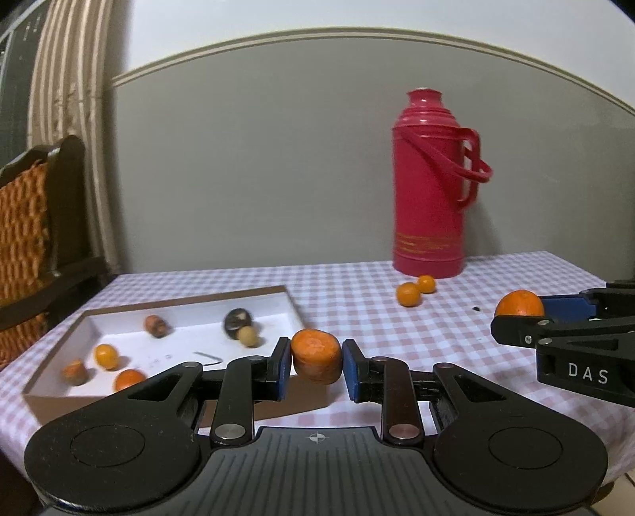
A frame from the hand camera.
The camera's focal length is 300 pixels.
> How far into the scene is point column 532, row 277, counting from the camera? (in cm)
approx. 49.4 cm
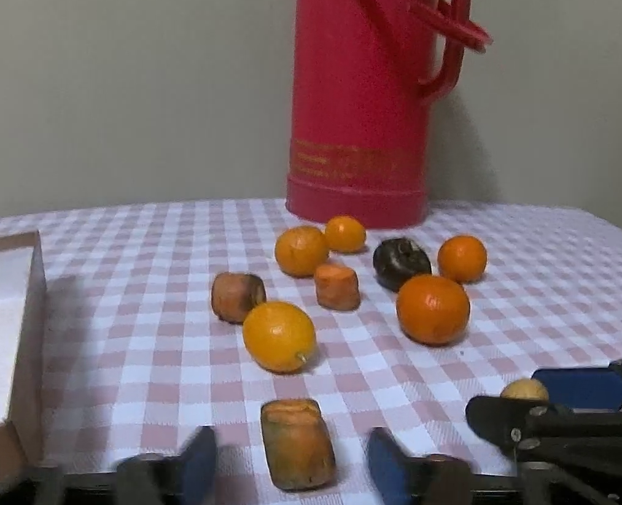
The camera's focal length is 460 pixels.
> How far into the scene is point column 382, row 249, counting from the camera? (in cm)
approx. 31.1 cm
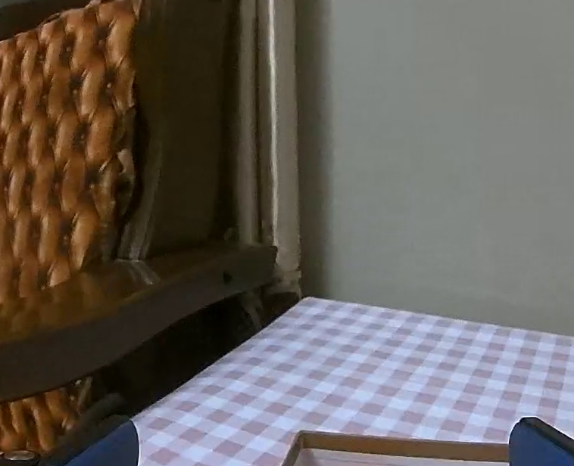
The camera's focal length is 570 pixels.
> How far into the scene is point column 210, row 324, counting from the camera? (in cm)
approx. 55.1 cm
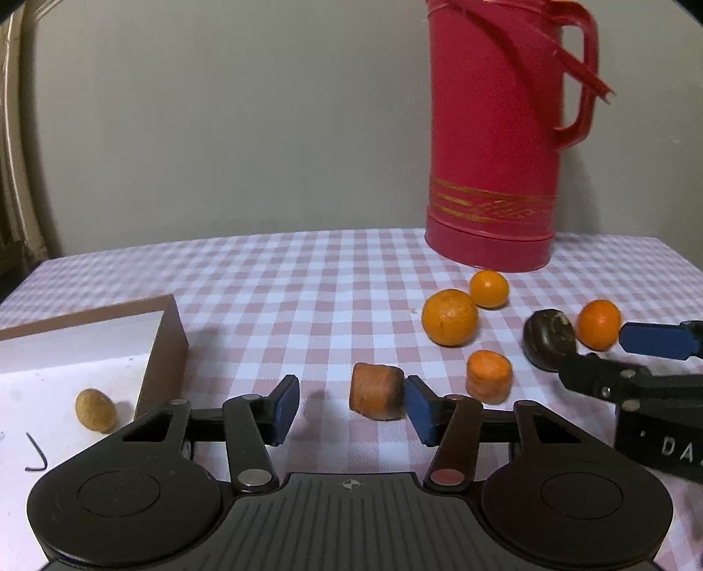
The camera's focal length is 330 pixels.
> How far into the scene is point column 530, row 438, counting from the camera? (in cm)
approx. 7.0 cm
